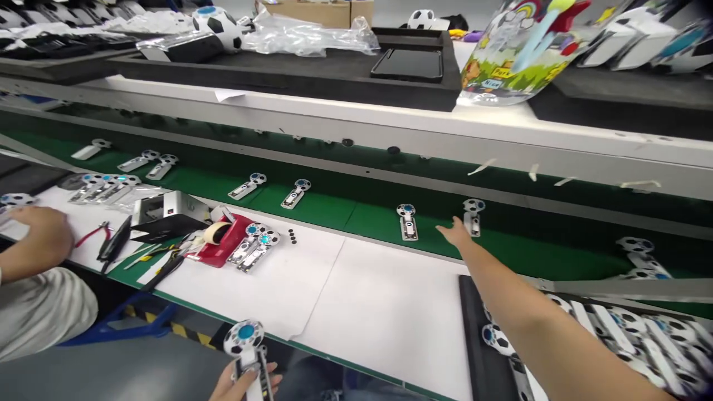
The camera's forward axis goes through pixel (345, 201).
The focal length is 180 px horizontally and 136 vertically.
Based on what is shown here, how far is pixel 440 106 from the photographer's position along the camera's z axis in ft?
0.573

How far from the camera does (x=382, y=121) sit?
190mm

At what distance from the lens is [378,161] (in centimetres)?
113.9

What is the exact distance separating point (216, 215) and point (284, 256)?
14.34 inches

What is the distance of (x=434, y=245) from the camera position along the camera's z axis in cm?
58.6

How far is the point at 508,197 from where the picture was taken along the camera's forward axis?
29.21 inches

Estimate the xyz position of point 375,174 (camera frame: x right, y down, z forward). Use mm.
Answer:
(140, -165, 819)

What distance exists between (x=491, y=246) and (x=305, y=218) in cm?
72.4

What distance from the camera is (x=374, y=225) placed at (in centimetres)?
64.3

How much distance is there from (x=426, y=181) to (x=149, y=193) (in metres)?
1.182

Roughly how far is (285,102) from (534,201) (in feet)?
3.623

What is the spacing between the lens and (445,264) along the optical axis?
54.5 centimetres

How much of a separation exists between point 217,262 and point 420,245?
641 mm

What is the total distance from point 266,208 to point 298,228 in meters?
0.198

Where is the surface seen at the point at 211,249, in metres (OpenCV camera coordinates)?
(-0.406, 0.193, 0.530)

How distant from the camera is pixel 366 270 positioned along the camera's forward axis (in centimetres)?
52.7

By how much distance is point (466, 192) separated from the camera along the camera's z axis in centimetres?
76.0

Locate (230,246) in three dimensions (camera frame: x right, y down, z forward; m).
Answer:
(-0.363, 0.190, 0.555)
